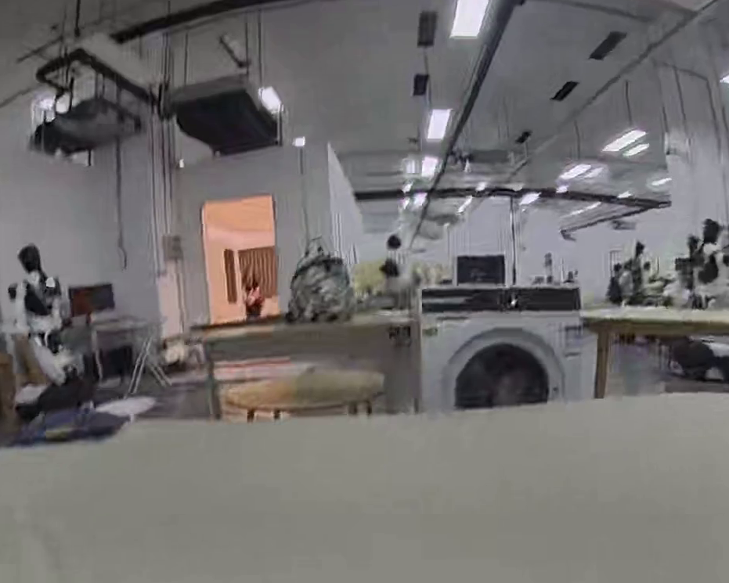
* **real distance the surface at (x=220, y=204) to the surface at (x=269, y=344):** 5.63 metres
* **the surface at (x=569, y=468) z-depth:** 0.62 metres
* **extra depth of the surface at (x=220, y=142) over the surface at (x=726, y=332):** 4.58 metres
* **the surface at (x=518, y=498) depth (from camera):** 0.53 metres
* **distance from camera to the surface at (x=269, y=344):** 1.64 metres
* **the surface at (x=220, y=142) to the surface at (x=33, y=261) straight line:** 3.48 metres
